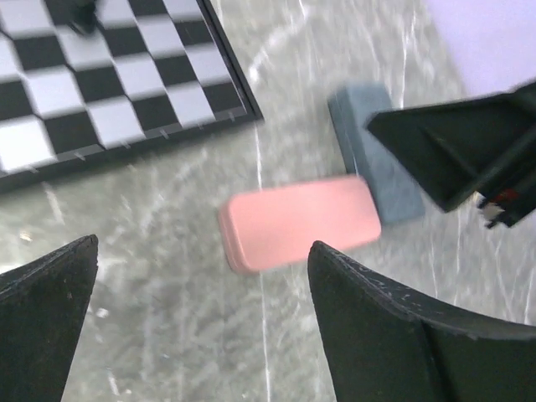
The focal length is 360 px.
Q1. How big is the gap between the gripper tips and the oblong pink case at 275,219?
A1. 179 mm

